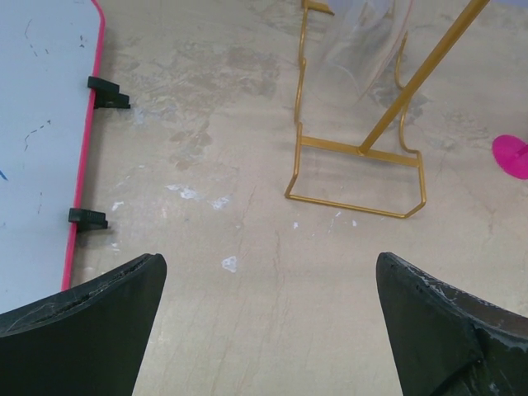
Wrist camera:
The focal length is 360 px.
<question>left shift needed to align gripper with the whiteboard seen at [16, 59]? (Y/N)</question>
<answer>Y.</answer>
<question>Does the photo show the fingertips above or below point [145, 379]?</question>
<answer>Above.</answer>
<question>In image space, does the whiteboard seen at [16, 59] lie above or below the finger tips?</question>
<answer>Above.</answer>
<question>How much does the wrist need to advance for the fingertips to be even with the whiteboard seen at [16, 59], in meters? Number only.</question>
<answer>0.225</answer>
